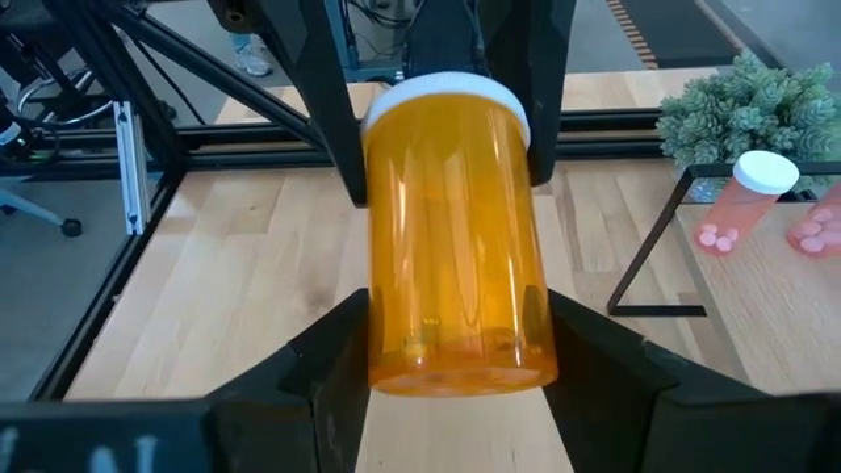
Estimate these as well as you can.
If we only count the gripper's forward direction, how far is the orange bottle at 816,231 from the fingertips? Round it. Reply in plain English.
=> Roughly 5 inches.
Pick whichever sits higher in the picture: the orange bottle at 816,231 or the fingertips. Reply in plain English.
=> In the picture, the orange bottle at 816,231 appears higher than the fingertips.
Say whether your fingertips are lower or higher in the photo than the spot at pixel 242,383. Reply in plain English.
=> In the photo, the fingertips appear higher than the spot at pixel 242,383.
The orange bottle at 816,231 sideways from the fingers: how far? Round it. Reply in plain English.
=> It's 9 inches to the right.
